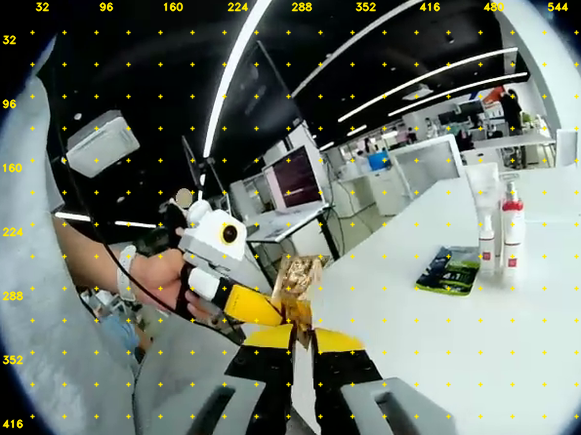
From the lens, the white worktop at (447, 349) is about 15.8 centimeters away.
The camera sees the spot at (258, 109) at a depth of 69.5 centimeters.
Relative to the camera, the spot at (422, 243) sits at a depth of 43.4 centimeters.
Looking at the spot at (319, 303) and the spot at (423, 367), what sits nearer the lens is the spot at (423, 367).
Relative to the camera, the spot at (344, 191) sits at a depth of 355.6 centimeters.
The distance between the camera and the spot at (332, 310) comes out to 36.4 centimeters.
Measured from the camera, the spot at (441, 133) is 384.0 centimeters away.
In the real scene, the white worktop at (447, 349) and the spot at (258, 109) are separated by 84.1 centimeters, point to point.
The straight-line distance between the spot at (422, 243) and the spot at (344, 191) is 322.9 centimeters.
